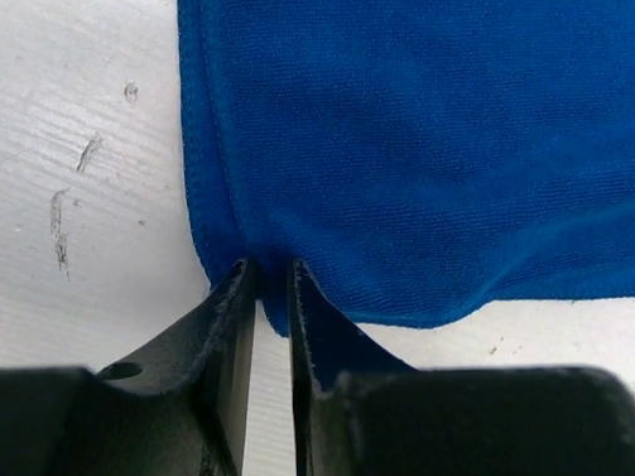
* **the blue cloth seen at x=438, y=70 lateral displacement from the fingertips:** 5.2 cm right
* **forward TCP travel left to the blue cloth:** 4.8 cm
